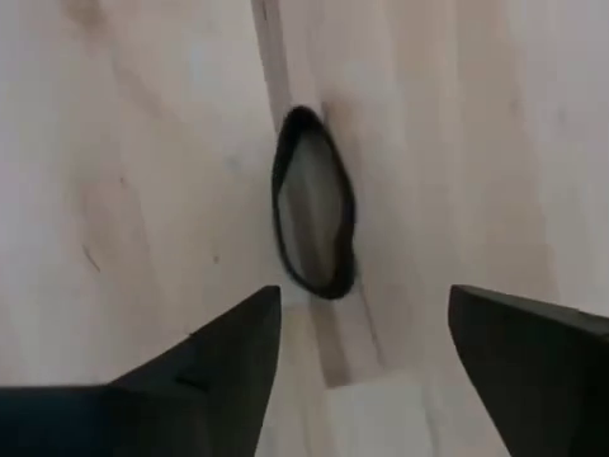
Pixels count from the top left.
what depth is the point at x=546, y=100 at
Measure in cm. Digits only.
14.3
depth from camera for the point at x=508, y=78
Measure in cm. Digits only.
14.2
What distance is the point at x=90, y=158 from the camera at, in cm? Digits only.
13.0
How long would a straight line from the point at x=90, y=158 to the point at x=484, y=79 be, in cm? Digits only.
13.3
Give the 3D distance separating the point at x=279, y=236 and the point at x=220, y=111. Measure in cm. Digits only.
4.5
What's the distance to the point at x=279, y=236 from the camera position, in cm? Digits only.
13.4
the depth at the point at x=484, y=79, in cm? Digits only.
14.1
